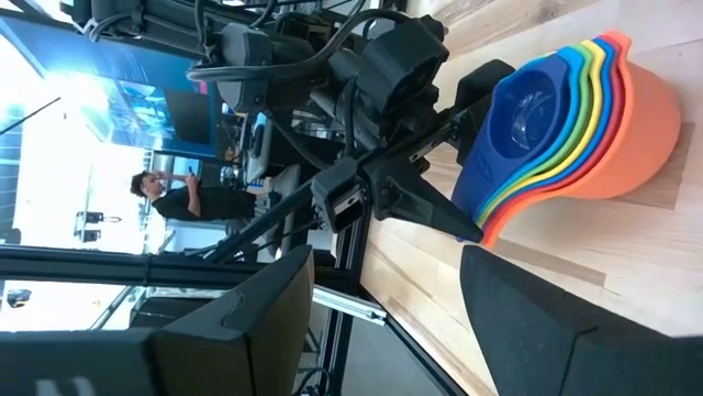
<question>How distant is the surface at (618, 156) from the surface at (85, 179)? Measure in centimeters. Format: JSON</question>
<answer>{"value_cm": 538.1}</answer>
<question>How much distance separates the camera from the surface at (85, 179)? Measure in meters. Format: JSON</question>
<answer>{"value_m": 4.298}</answer>
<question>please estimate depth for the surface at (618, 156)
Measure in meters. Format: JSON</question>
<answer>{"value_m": 0.167}</answer>
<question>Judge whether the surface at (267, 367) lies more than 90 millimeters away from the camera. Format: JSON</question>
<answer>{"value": false}</answer>
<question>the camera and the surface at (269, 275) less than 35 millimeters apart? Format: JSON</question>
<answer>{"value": false}</answer>
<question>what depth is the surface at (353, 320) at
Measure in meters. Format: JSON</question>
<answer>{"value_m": 0.594}</answer>
